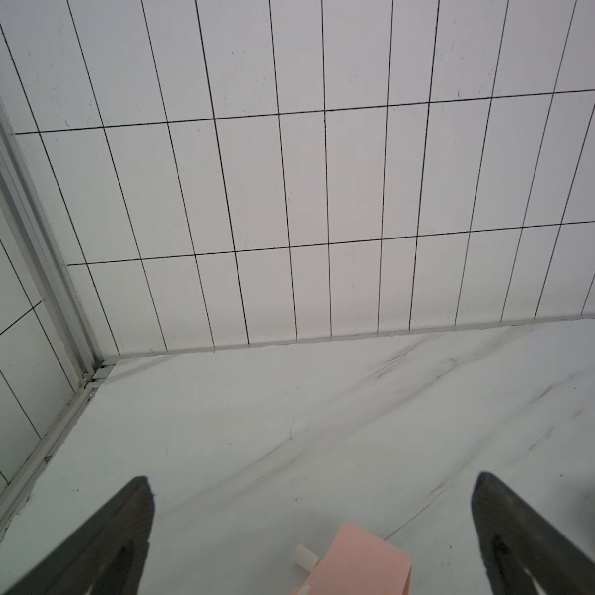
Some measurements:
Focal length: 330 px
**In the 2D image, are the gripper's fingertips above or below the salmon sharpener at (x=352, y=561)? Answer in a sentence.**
The gripper's fingertips appear above the salmon sharpener at (x=352, y=561) in the 2D image.

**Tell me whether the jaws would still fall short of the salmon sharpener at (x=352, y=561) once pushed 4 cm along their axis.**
Yes.

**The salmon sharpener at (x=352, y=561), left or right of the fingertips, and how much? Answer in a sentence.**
Seen from the wrist camera, the salmon sharpener at (x=352, y=561) is offset from the fingertips by 3.3 cm to the right.

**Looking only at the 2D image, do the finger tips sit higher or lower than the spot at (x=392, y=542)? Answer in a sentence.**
In the 2D image, the finger tips appear higher than the spot at (x=392, y=542).

